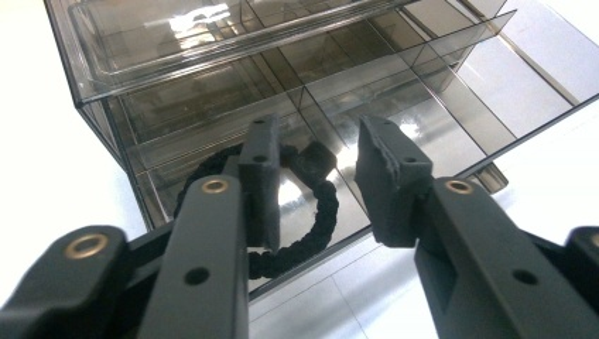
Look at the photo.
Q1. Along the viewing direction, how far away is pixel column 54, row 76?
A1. 23.0 centimeters.

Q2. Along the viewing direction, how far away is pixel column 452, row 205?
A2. 7.1 centimeters.

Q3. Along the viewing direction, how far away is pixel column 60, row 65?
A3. 23.6 centimeters.

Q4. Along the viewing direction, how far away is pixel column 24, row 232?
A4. 17.3 centimeters.

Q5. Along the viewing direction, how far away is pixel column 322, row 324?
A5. 16.3 centimeters.

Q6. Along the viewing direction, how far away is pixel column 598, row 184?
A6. 22.7 centimeters.

